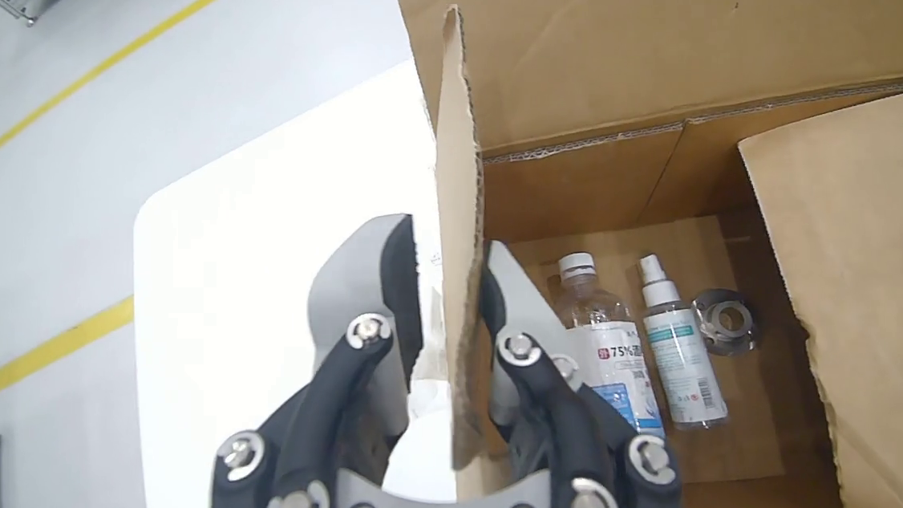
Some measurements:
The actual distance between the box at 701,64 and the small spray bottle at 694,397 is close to 23.8cm.
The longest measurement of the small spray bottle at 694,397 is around 14.3cm.
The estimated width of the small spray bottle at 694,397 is 3.9cm.
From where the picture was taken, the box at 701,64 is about 19.8cm away.
